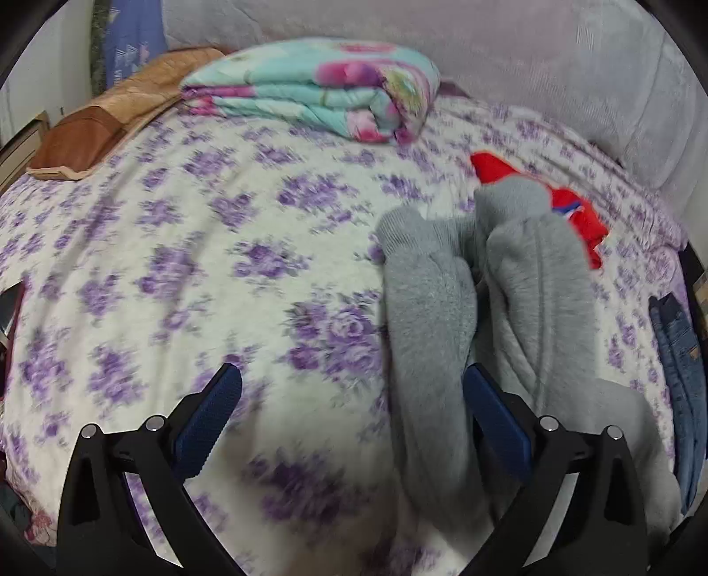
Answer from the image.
| sensor-to-floral bed at <186, 248> distance | 196 millimeters |
| camera range to the grey pants at <447, 310> | 131 millimeters |
| the point at <282, 133> observed depth | 323 millimeters |
| the point at <310, 380> camera distance | 152 millimeters |
| the point at <495, 131> compared to the point at <540, 252>, nearer | The point at <540, 252> |
| the point at <563, 293> z distance from camera | 91 millimeters |
